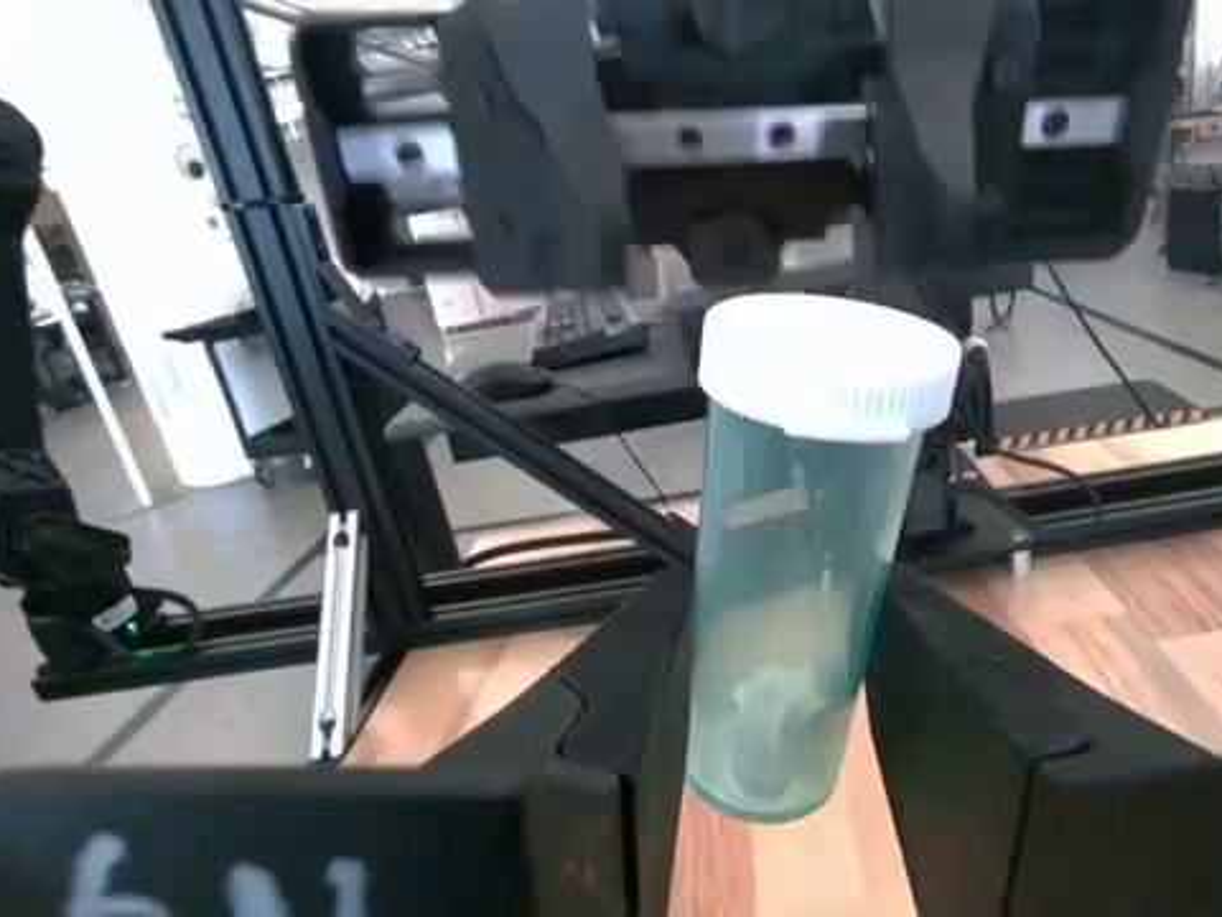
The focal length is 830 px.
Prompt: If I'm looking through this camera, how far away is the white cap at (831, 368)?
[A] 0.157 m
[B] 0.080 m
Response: B

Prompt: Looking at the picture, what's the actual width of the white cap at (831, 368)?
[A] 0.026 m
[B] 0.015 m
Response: A

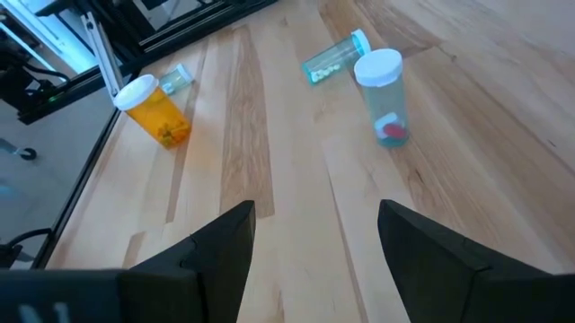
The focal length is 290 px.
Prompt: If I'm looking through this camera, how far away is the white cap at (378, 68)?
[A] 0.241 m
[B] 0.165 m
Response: B

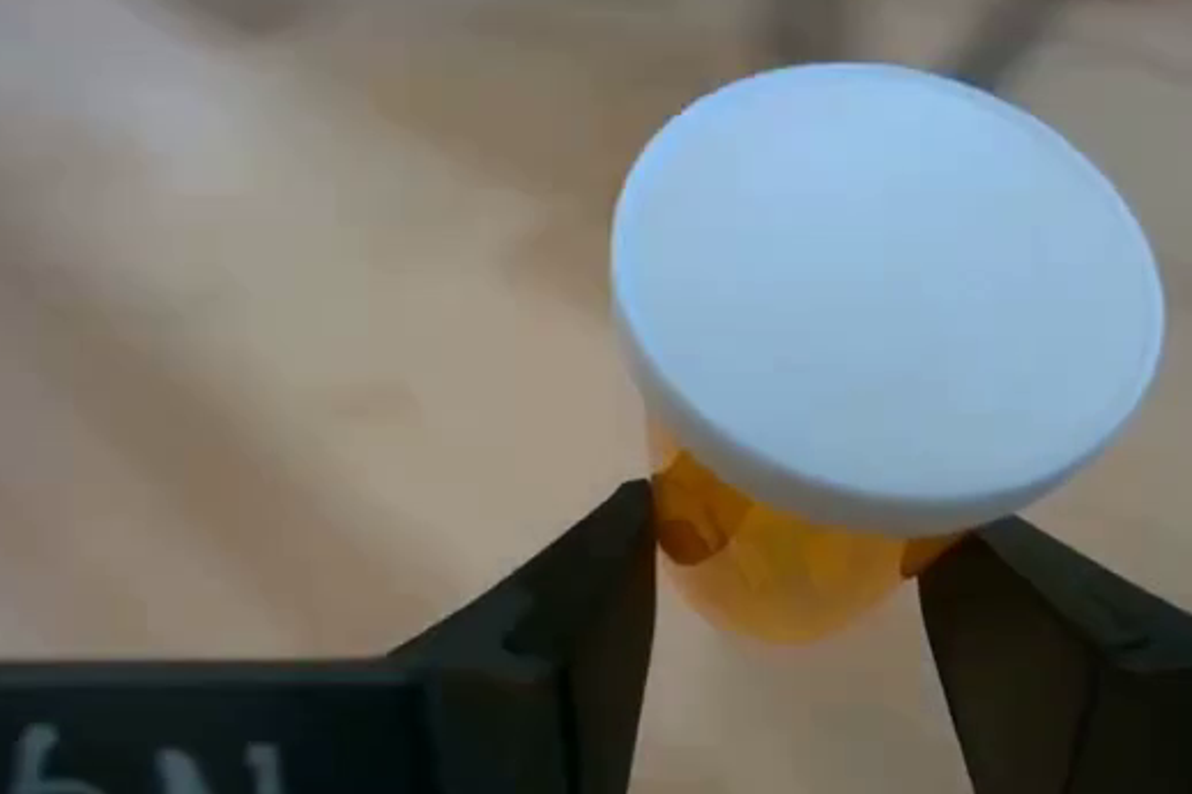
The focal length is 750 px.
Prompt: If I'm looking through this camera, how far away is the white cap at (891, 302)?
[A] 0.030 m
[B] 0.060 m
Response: B

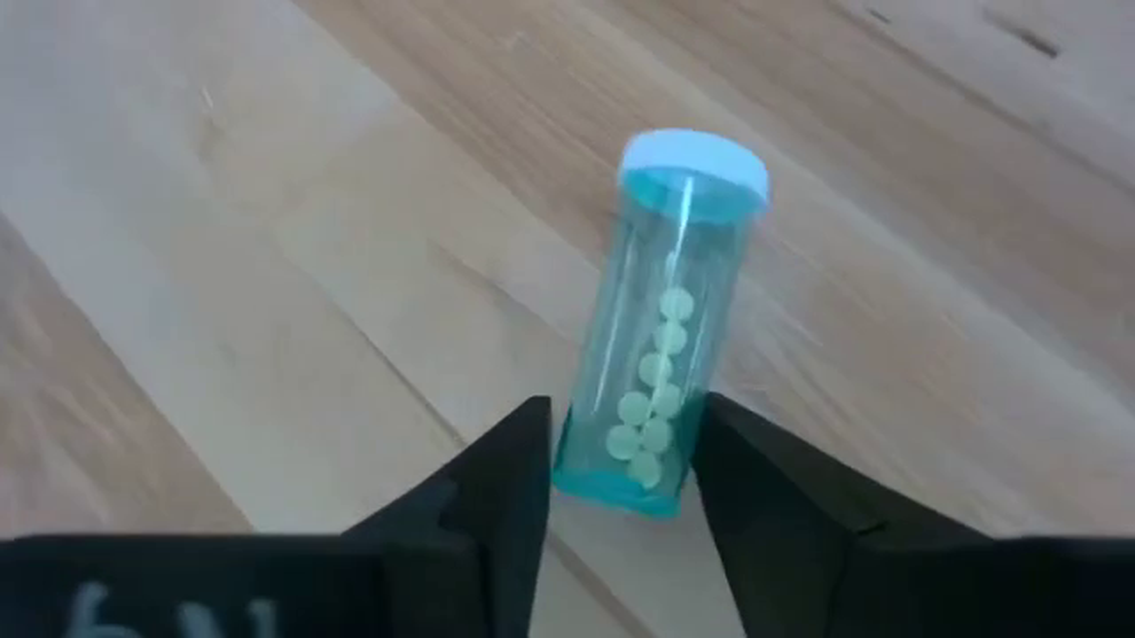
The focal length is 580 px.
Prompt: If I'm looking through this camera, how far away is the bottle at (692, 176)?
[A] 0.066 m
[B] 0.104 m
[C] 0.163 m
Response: B

